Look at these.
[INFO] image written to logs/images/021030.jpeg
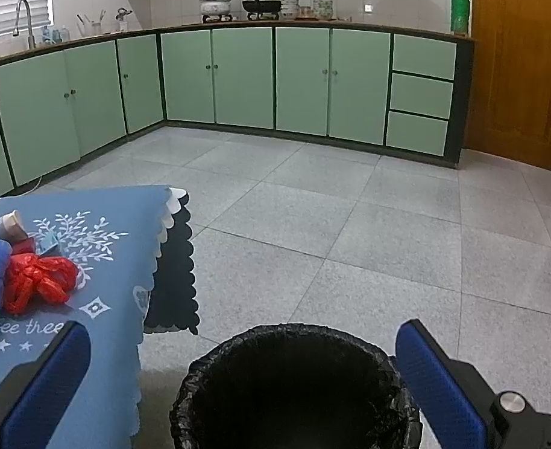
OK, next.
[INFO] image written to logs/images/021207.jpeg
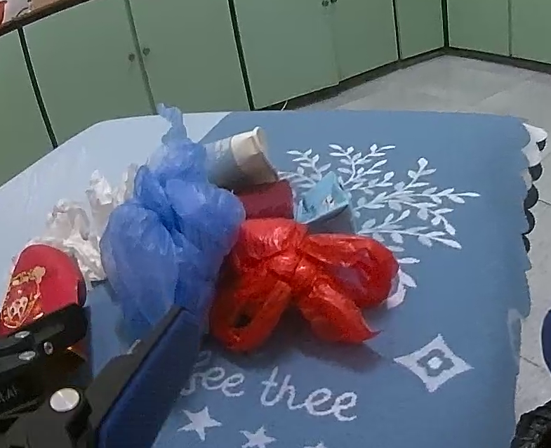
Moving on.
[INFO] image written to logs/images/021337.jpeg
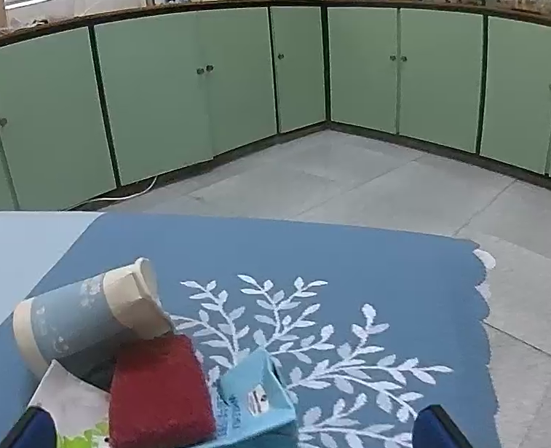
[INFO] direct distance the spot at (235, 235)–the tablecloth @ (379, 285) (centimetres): 12.1
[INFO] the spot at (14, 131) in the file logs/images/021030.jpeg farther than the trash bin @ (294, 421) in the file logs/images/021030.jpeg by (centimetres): 89.6
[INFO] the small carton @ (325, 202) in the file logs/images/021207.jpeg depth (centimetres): 26.0
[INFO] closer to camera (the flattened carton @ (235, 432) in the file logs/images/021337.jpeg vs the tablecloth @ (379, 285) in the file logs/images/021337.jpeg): flattened carton
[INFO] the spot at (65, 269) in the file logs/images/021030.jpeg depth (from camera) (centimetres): 33.9
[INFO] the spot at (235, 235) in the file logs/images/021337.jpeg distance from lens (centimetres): 34.6
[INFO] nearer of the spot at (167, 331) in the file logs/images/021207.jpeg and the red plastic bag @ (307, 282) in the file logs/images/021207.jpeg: spot at (167, 331) in the file logs/images/021207.jpeg
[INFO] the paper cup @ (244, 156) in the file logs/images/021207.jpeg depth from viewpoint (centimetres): 27.4
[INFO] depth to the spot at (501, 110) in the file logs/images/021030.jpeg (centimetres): 209.9
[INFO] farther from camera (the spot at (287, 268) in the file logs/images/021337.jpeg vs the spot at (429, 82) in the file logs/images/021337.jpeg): spot at (429, 82) in the file logs/images/021337.jpeg
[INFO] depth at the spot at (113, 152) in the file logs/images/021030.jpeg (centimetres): 220.7
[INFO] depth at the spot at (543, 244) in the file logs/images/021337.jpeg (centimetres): 131.4
